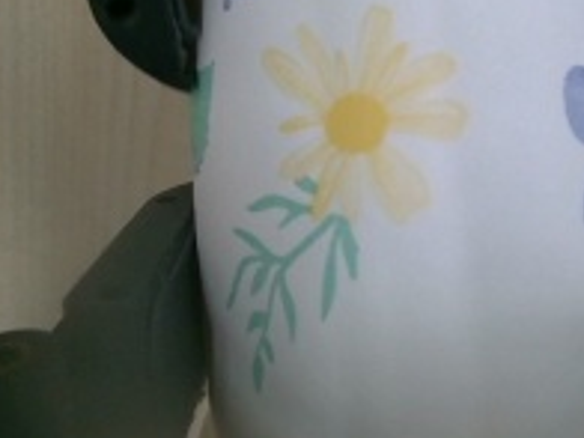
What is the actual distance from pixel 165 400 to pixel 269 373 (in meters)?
0.014

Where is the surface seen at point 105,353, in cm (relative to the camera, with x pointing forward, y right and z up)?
(6.5, -1.8, -1.3)

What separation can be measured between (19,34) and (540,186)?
0.157m

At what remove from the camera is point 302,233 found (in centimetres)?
5.8

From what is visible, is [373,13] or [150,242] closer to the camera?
[373,13]

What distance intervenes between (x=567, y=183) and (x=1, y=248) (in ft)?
0.516

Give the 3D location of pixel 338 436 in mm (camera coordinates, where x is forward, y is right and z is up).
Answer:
(59, 4, -19)

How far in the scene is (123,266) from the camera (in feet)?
0.237

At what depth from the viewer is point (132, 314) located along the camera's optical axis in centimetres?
6.6

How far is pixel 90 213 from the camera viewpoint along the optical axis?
177mm

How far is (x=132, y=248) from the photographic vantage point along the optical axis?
76mm

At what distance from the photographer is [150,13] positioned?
6.3 centimetres

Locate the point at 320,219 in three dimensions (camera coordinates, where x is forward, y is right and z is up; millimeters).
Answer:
(57, 3, 0)

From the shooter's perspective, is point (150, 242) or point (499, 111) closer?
point (499, 111)

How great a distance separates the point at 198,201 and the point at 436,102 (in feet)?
0.094

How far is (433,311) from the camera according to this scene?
5.5cm

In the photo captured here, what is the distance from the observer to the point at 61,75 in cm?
17.4

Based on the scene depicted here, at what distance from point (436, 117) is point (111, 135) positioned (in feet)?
0.453

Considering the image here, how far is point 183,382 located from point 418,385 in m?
0.030

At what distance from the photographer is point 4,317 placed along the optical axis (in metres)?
0.177
